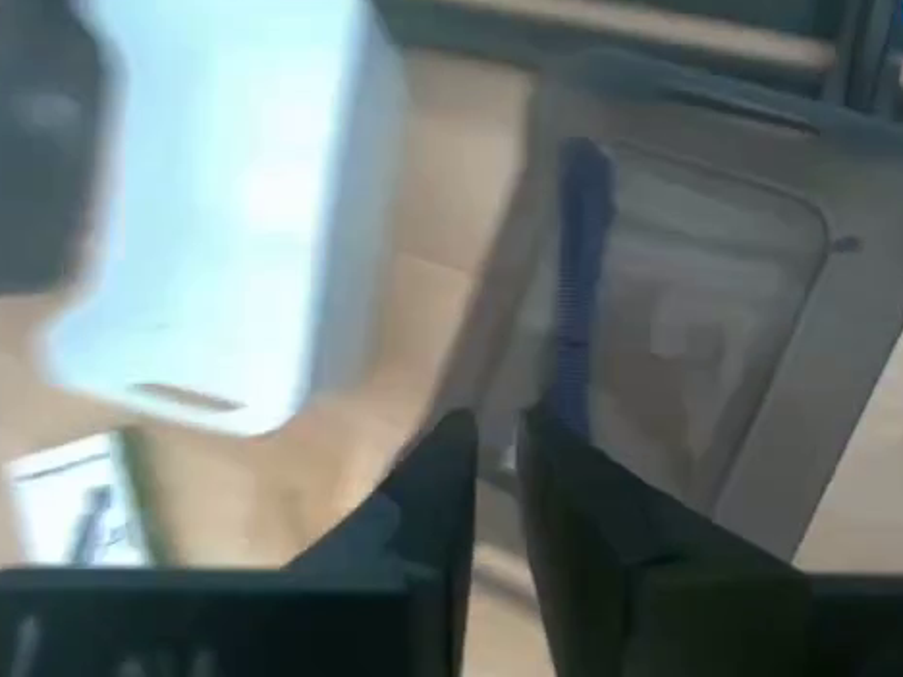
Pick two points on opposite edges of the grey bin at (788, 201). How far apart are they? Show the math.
Real size ≈ 17.5 cm
Opposite edges: (497, 239), (885, 362)
Size in pixels = √((885 - 497)² + (362 - 239)²) = 407 px
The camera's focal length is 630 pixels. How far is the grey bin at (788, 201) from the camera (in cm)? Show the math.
Distance = focal length · real size / size in pixels = 630 · 17.5 / 407 = 27.1 cm
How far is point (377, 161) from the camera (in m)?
0.289
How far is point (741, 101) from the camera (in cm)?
26.7
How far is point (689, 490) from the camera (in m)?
0.284
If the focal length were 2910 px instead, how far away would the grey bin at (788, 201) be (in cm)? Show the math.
Distance = focal length · real size / size in pixels = 2910 · 17.5 / 407 = 125.1 cm
